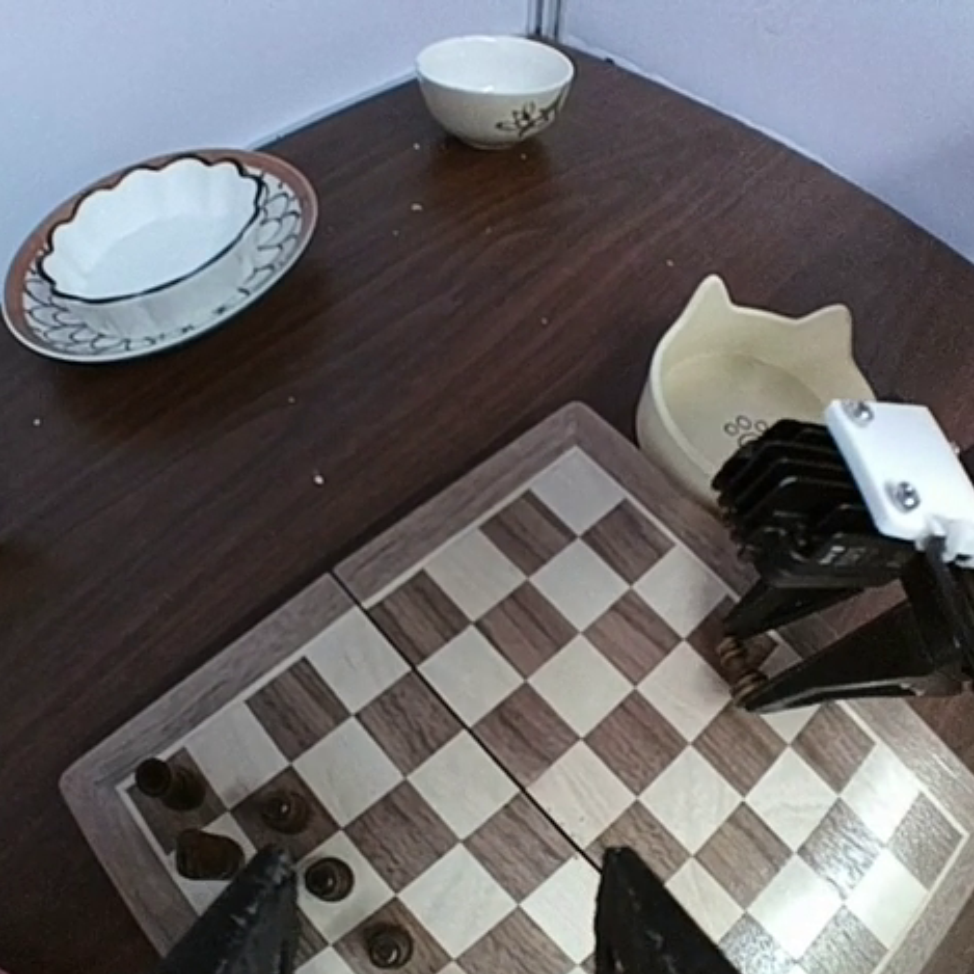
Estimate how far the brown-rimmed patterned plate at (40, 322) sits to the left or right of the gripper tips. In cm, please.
Left by 24.6 cm.
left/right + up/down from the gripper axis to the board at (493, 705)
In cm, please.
Right by 1.7 cm; down by 8.0 cm.
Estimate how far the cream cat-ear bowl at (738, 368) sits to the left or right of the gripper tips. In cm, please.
Right by 16.0 cm.
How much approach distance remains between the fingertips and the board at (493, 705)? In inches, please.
5.5 in.
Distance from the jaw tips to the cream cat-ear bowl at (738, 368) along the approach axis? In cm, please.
29.8 cm.
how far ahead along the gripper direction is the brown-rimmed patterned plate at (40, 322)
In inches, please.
12.4 in.
